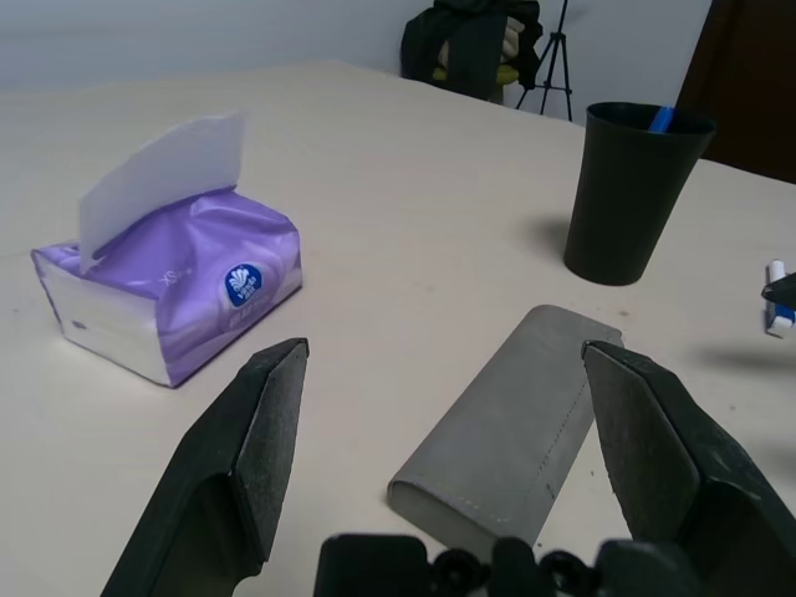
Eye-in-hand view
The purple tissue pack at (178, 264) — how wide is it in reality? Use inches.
Roughly 5.0 inches.

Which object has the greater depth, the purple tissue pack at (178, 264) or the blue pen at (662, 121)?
The blue pen.

